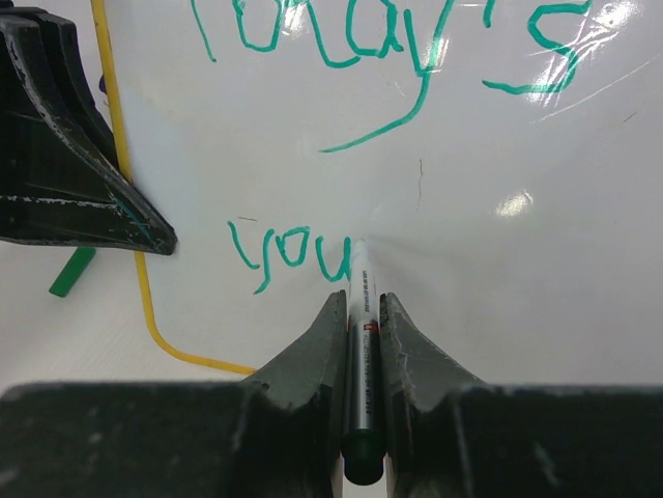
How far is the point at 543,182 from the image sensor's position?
195 millimetres

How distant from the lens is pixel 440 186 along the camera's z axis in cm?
20.9

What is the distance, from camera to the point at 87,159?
0.737 feet

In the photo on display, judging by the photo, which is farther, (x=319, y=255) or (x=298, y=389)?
(x=319, y=255)

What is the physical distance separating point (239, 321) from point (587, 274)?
0.642 ft

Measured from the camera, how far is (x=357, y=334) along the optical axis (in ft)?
0.419

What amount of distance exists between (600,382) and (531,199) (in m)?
0.110

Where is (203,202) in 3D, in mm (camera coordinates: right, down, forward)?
(-68, -25, 248)

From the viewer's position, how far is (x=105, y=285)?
13.74 inches

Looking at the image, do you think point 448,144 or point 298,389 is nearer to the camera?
point 298,389

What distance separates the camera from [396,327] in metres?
0.108

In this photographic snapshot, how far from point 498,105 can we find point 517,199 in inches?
1.73

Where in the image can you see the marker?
(356, 269)

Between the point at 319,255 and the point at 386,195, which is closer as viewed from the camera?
the point at 386,195

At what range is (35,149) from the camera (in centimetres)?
21.8

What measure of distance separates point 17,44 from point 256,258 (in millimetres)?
139

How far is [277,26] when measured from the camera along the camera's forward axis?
0.649 ft

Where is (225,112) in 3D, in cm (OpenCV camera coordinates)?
(-5.1, -6.6, 22.2)
